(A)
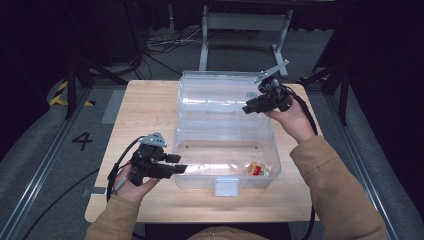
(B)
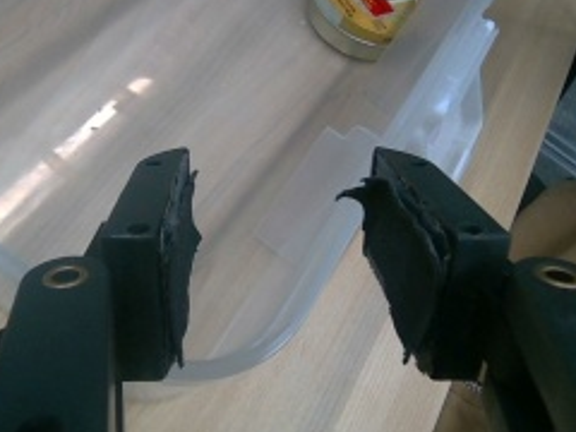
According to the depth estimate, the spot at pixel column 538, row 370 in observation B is 0.065 meters from the camera.
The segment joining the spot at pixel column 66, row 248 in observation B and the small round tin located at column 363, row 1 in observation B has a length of 0.221 meters.
